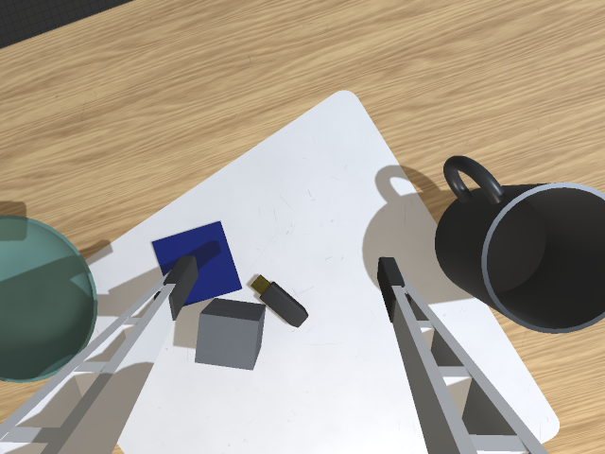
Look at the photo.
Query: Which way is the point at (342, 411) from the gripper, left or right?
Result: right
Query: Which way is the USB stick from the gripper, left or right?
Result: left
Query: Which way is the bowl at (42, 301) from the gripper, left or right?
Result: left
